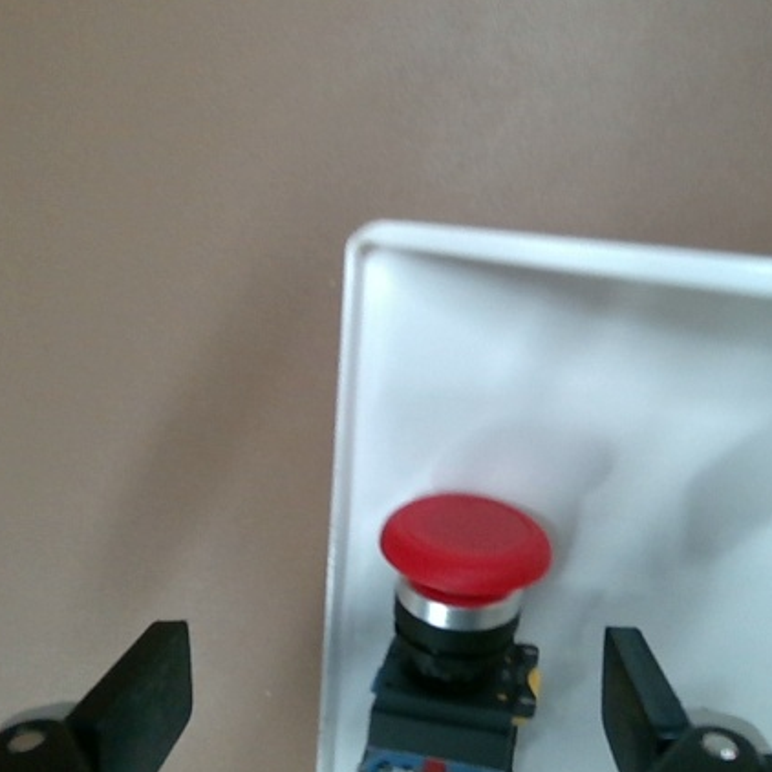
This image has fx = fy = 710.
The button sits 2.8 centimeters from the gripper's fingertips.
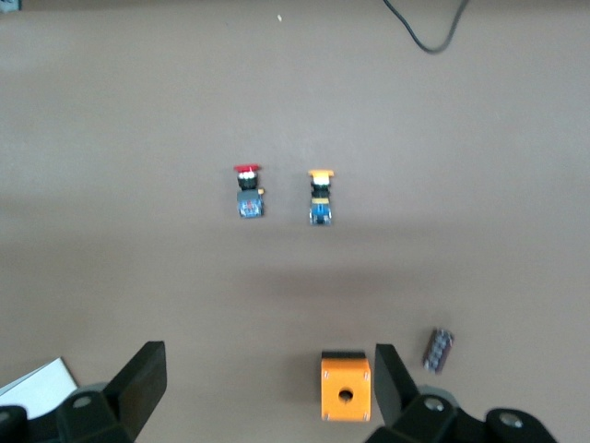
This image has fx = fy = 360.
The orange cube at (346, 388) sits 41.5 centimeters from the gripper's fingertips.
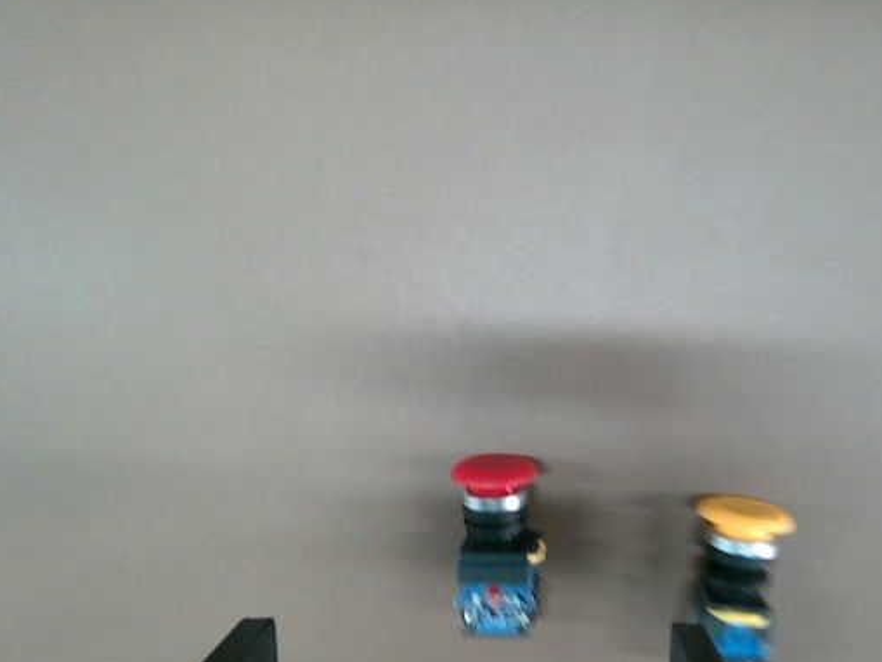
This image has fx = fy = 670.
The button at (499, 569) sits 13.6 centimeters from the gripper's fingertips.
